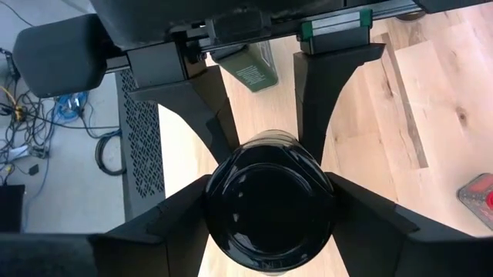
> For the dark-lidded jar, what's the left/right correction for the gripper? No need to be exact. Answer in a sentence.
The lateral move that lines the hand up with the dark-lidded jar is 3 millimetres left.
